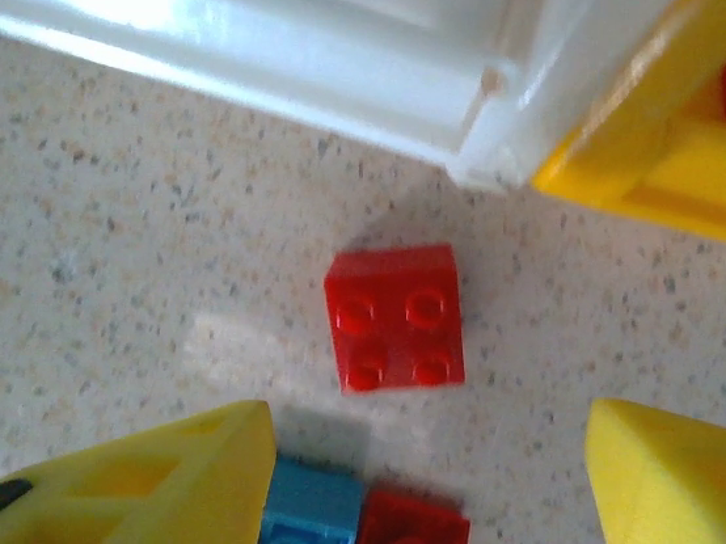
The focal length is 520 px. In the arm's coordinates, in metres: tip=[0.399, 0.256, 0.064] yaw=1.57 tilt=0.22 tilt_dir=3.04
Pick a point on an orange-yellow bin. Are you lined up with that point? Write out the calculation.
Orange-yellow bin: pixel (708, 171)
Going straight down, the gripper lands at: (425, 350)
Gap right in the picture: about 0.050 m
Gap up in the picture: about 0.044 m
Picture right, in the arm's axes = (cos(yaw), sin(yaw)) = (cos(1.57), sin(1.57)) = (0.001, 1.000)
Picture up, in the arm's axes = (-sin(yaw), cos(yaw)) = (-1.000, 0.001)
Move = gap right * picture right + gap up * picture up = 0.050 * (0.001, 1.000) + 0.044 * (-1.000, 0.001) = (-0.044, 0.050) m
Goal = tip + move = (0.399, 0.256) + (-0.044, 0.050) = (0.355, 0.306) m
Length of the move = sqrt((-0.044)^2 + 0.050^2) = 0.067 m
Lined up (within 0.02 m)? 0.067 >= 0.02, so no
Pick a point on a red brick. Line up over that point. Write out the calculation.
Red brick: pixel (413, 522)
Going straight down, the gripper lands at: (425, 350)
Gap right in the picture: about -0.004 m
Gap up in the picture: about -0.064 m
Picture right, in the arm's axes = (cos(yaw), sin(yaw)) = (cos(1.57), sin(1.57)) = (0.001, 1.000)
Picture up, in the arm's axes = (-sin(yaw), cos(yaw)) = (-1.000, 0.001)
Move = gap right * picture right + gap up * picture up = -0.004 * (0.001, 1.000) + (-0.064) * (-1.000, 0.001) = (0.064, -0.004) m
Goal = tip + move = (0.399, 0.256) + (0.064, -0.004) = (0.463, 0.252) m
Length of the move = sqrt(0.064^2 + (-0.004)^2) = 0.064 m
Lined up to begin with (within 0.02 m)? 0.064 >= 0.02, so no
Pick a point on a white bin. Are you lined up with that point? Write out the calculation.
White bin: pixel (393, 33)
Going straight down, the gripper lands at: (425, 350)
Gap right in the picture: about -0.004 m
Gap up in the picture: about 0.068 m
Picture right, in the arm's axes = (cos(yaw), sin(yaw)) = (cos(1.57), sin(1.57)) = (0.001, 1.000)
Picture up, in the arm's axes = (-sin(yaw), cos(yaw)) = (-1.000, 0.001)
Move = gap right * picture right + gap up * picture up = -0.004 * (0.001, 1.000) + 0.068 * (-1.000, 0.001) = (-0.068, -0.004) m
Goal = tip + move = (0.399, 0.256) + (-0.068, -0.004) = (0.331, 0.252) m
Length of the move = sqrt((-0.068)^2 + (-0.004)^2) = 0.068 m
Lined up (within 0.02 m)? 0.068 >= 0.02, so no
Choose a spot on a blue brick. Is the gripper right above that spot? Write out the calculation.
Blue brick: pixel (308, 505)
Going straight down, the gripper lands at: (425, 350)
Gap right in the picture: about -0.032 m
Gap up in the picture: about -0.049 m
Picture right, in the arm's axes = (cos(yaw), sin(yaw)) = (cos(1.57), sin(1.57)) = (0.001, 1.000)
Picture up, in the arm's axes = (-sin(yaw), cos(yaw)) = (-1.000, 0.001)
Move = gap right * picture right + gap up * picture up = -0.032 * (0.001, 1.000) + (-0.049) * (-1.000, 0.001) = (0.049, -0.032) m
Goal = tip + move = (0.399, 0.256) + (0.049, -0.032) = (0.448, 0.224) m
Length of the move = sqrt(0.049^2 + (-0.032)^2) = 0.059 m
Lined up (within 0.02 m)? 0.059 >= 0.02, so no
